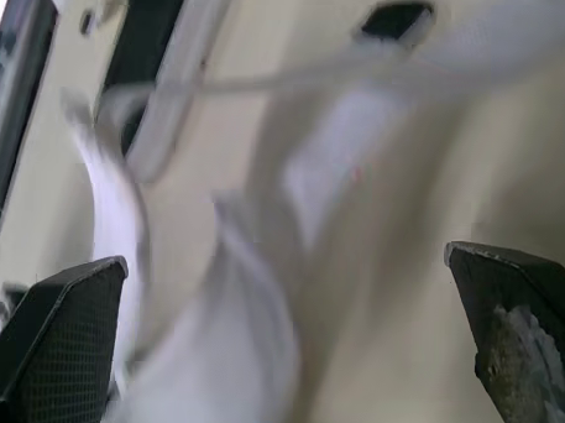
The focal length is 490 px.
(1) Say which is nearer to the lens: the spot at pixel x=115, y=303 or the spot at pixel x=344, y=398.
Solution: The spot at pixel x=115, y=303.
(2) Quick one: depth of the spot at pixel x=464, y=153?
Solution: 12.2 centimetres.
(3) the depth at the spot at pixel x=545, y=141?
Solution: 10.8 centimetres.
(4) The spot at pixel x=480, y=183 to the spot at pixel x=464, y=153, how far?
Solution: 0.9 centimetres.
(5) Looking at this photo, what's the depth of the spot at pixel x=480, y=183?
Solution: 11.7 centimetres.
(6) distance camera the spot at pixel x=434, y=250
Solution: 12.2 centimetres.
(7) How much distance lies between the spot at pixel x=115, y=303 and the spot at pixel x=545, y=141, point to point?
Solution: 9.8 centimetres.
(8) Distance of the spot at pixel x=413, y=325 from the lens?
Solution: 12.1 centimetres.
